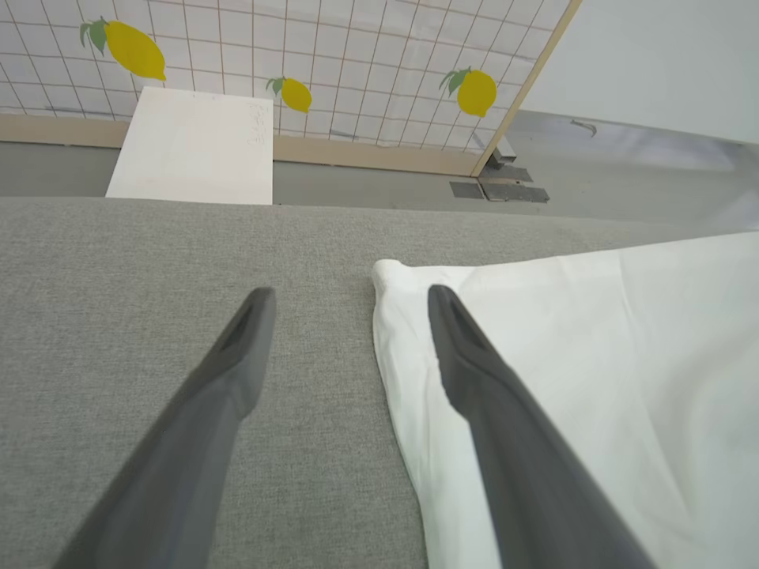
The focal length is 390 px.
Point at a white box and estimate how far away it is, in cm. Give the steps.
Position in the image: (193, 145)
Endpoints: (123, 141), (273, 149)
Size in the image = sqrt((273 - 123)**2 + (149 - 141)**2) = 150 px
Physical size ~ 22.4 cm
Depth = focal length * physical size / size in the image = 390 * 22.4 / 150 = 58.2 cm
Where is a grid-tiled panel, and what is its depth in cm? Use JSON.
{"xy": [345, 47], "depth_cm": 62.7}
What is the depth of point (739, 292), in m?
0.289
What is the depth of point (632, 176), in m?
1.028
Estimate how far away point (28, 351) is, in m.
0.180
